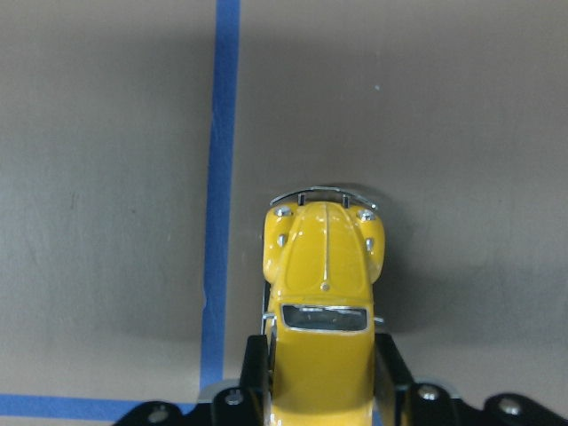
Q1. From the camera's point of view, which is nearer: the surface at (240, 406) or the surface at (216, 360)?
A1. The surface at (240, 406), it seems.

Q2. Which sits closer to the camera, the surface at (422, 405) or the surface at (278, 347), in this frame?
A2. That would be the surface at (422, 405).

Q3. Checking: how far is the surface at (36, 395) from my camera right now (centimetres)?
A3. 18.2 cm, roughly.

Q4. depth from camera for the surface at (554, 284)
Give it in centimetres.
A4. Roughly 18.7 cm.

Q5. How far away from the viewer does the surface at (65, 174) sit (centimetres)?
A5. 17.8 cm or so.

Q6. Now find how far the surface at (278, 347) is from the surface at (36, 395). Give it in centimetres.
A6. 12.3 cm or so.

